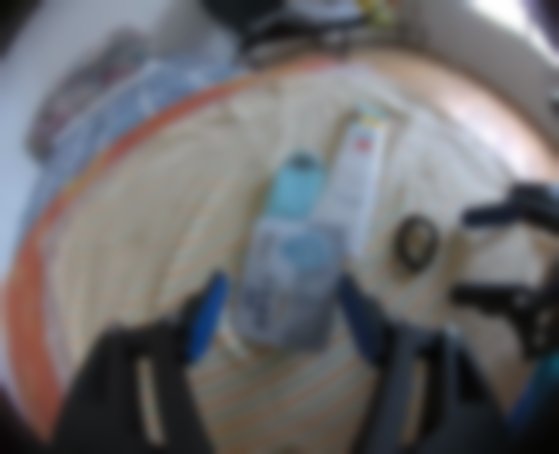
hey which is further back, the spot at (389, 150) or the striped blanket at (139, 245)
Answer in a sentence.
The spot at (389, 150), it's more distant.

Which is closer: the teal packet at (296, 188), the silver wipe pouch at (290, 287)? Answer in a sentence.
The silver wipe pouch is closest.

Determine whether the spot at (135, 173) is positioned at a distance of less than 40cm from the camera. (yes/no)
Yes

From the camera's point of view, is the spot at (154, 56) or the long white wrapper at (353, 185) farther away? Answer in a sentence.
That would be the spot at (154, 56).

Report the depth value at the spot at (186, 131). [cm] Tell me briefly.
23.1cm.

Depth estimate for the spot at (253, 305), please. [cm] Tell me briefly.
About 11.7cm from the camera.

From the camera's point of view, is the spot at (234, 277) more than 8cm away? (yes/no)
Yes

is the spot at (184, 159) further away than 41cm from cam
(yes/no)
No

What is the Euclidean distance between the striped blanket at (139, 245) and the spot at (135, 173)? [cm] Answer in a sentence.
I get 9.8cm.

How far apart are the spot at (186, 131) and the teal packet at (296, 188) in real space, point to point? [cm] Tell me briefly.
~17.0cm

